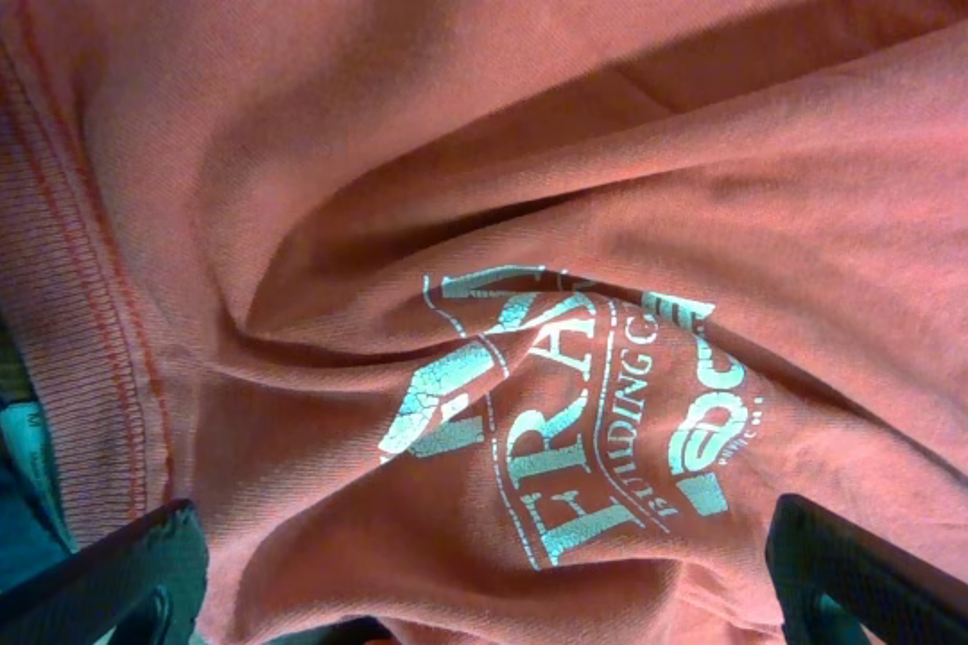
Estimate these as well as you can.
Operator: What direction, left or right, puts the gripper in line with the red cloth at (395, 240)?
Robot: Left
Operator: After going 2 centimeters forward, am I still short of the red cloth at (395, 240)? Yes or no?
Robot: Yes
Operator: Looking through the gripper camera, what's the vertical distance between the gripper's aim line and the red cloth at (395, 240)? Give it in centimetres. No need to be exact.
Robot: Up 3 centimeters
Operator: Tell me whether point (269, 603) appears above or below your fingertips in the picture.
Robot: Below
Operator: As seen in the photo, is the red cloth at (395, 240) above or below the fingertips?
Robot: Above
